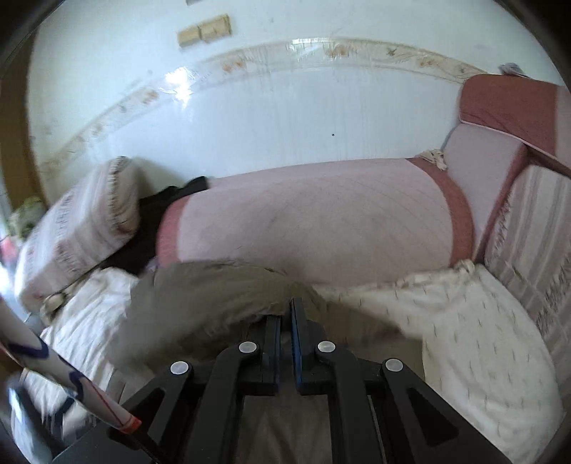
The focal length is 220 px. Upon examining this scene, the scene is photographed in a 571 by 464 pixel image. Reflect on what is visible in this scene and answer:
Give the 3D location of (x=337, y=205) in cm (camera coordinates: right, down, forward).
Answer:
(11.0, -8.2, 42.8)

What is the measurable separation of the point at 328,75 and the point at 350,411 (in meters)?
0.691

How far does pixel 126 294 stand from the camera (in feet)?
1.578

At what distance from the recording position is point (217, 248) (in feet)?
1.496

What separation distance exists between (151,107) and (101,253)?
0.509 metres

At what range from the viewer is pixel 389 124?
0.528 m

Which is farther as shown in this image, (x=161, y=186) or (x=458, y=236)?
(x=161, y=186)

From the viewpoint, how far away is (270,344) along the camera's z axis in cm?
8.3

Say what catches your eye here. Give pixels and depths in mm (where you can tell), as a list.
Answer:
- jacket (200, 299)
- white wall (249, 118): 562 mm
- duvet (464, 338)

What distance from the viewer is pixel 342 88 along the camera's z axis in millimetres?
489

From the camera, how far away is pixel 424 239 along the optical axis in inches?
15.66

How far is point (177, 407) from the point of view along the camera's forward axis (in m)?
0.046

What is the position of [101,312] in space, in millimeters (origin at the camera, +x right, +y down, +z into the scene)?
(-503, 185, 431)

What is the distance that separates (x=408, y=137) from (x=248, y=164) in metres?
0.517

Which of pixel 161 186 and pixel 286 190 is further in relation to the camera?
pixel 161 186

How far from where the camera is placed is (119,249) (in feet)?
1.788

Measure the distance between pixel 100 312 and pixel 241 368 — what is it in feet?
2.058

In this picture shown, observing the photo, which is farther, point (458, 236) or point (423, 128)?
point (423, 128)
